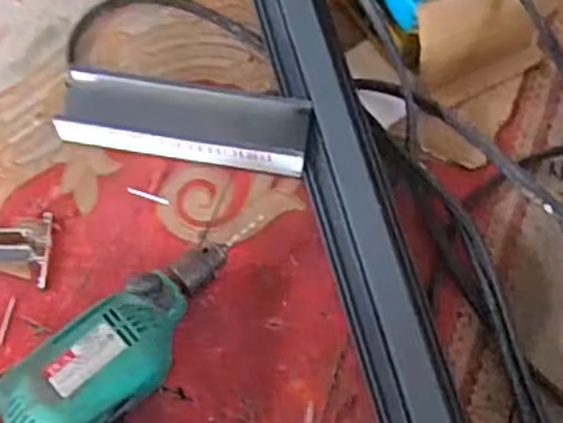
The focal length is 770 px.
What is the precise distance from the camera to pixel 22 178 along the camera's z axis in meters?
0.600

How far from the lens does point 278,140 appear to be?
0.590 m

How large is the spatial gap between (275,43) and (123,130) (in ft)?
0.475

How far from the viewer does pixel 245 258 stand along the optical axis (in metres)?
0.580

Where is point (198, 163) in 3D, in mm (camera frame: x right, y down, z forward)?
(-67, -38, 609)

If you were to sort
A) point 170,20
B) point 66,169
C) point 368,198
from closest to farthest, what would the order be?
point 368,198, point 66,169, point 170,20

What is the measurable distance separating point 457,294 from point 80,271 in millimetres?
282

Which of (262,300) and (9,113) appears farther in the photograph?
(9,113)

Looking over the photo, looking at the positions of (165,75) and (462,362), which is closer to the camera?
(462,362)

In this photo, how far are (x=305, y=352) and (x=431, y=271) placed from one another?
0.369 feet

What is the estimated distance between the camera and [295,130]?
602 mm

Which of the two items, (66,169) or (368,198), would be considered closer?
(368,198)

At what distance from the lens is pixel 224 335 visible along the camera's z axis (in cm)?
55.5

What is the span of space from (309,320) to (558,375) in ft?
0.593

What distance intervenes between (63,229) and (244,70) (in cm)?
20.4

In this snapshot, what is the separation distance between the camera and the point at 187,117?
1.932ft

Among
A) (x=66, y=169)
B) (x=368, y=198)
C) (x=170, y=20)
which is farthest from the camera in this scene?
(x=170, y=20)

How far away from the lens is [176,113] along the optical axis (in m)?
0.589

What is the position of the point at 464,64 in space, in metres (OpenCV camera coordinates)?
(0.145, -0.117, 0.624)

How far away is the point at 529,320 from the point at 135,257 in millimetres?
298

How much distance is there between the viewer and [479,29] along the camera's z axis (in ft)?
2.029

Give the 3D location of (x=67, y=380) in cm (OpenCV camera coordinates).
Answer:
(-13.6, 10.7, 47.8)

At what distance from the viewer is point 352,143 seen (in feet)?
1.797
